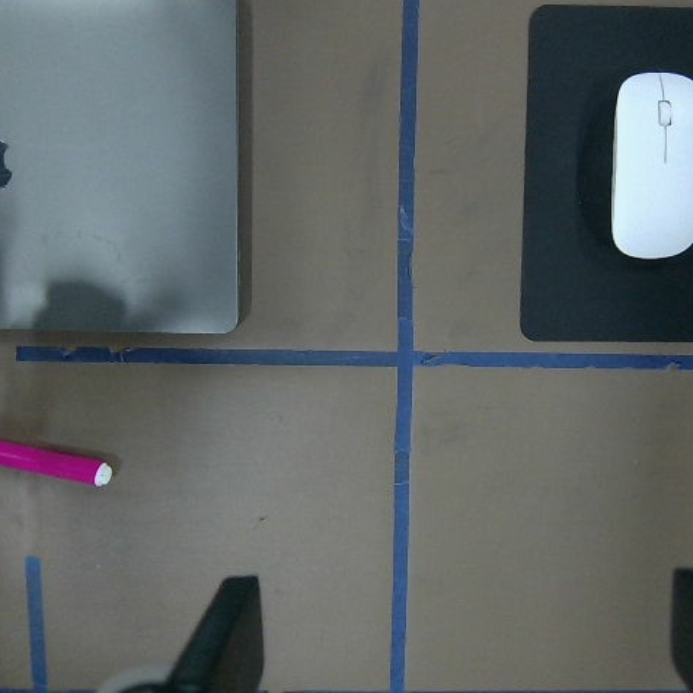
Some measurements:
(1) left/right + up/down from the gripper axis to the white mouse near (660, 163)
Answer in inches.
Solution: right by 5.3 inches, then up by 5.4 inches
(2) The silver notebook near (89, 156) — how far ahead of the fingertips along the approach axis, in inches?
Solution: ~10.6 inches
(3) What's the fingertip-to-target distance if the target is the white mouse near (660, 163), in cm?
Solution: ~32.3 centimeters
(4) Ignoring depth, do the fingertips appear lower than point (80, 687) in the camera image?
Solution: no
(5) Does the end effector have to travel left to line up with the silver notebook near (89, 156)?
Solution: yes
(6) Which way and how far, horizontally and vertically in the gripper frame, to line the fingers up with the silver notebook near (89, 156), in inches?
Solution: left by 8.2 inches, then up by 5.6 inches
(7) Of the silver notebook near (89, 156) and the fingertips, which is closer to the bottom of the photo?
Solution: the fingertips
